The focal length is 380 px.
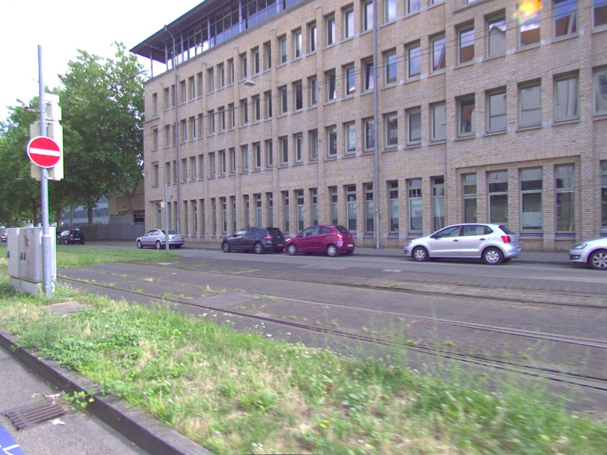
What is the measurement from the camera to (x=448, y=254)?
1399 cm

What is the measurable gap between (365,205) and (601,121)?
34.4 feet

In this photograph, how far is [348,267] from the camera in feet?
44.8

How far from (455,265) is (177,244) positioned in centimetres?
1895

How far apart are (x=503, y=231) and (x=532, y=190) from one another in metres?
5.04

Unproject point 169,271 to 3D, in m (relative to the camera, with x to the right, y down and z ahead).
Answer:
(-4.61, 1.47, 12.77)

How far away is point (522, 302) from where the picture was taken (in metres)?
7.16

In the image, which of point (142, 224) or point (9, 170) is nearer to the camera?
point (142, 224)

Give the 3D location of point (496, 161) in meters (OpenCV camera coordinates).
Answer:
(8.42, -2.82, 17.14)

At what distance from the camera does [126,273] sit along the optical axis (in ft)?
40.2

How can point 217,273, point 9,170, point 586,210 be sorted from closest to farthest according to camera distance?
point 217,273, point 586,210, point 9,170

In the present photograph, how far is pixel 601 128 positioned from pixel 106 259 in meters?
21.5

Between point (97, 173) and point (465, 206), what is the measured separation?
32.7 meters

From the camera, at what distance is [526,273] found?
11.1 metres

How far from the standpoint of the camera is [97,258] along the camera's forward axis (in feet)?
61.7

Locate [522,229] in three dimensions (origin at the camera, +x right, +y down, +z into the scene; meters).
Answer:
(9.50, 0.08, 17.07)

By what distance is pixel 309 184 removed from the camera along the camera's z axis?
23542mm

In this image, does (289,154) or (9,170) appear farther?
(9,170)

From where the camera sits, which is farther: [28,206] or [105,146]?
[28,206]

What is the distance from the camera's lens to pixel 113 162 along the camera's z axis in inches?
1375

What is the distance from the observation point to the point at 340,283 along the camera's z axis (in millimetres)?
9624

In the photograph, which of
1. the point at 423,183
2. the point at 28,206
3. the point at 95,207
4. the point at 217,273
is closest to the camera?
the point at 217,273

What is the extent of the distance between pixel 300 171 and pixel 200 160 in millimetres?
10773
